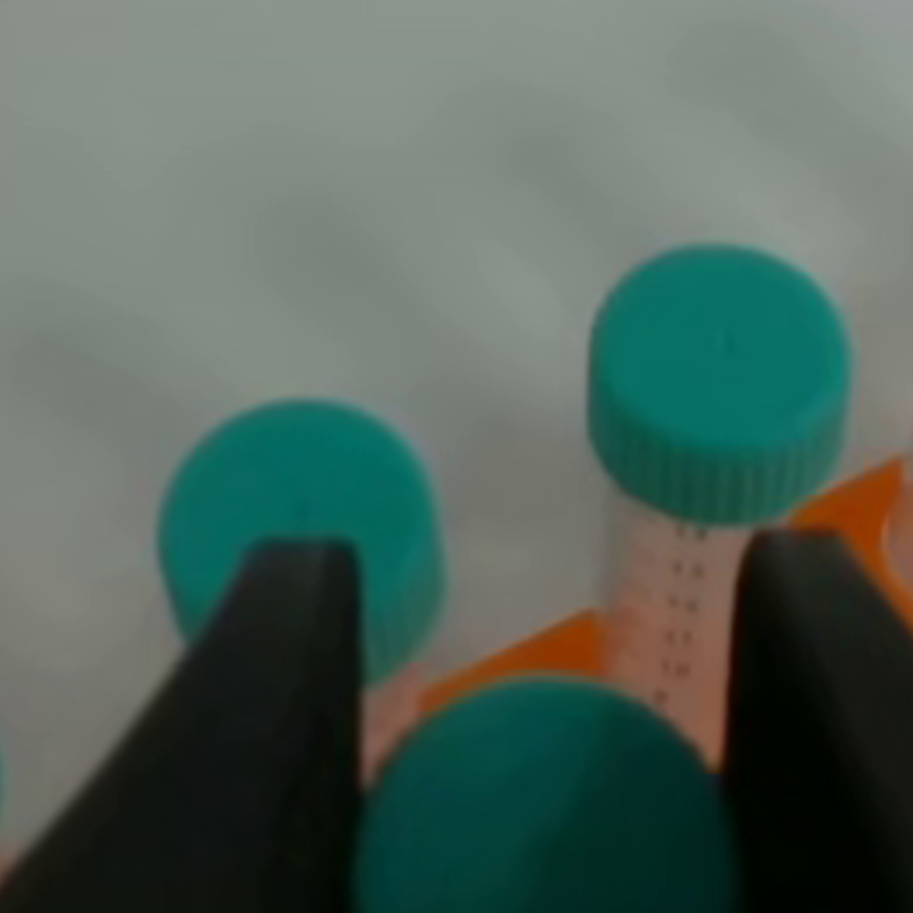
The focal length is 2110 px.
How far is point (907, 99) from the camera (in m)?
0.387
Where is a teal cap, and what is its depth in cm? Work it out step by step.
Location: (548, 855)
Edges: (360, 838), (730, 838)
Apparent size = 730 - 360 = 370 px
True size ~ 1.8 cm
Depth = focal length * true size / apparent size = 2110 * 1.8 / 370 = 10.3 cm
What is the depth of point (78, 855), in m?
0.082
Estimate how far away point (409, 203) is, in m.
0.365
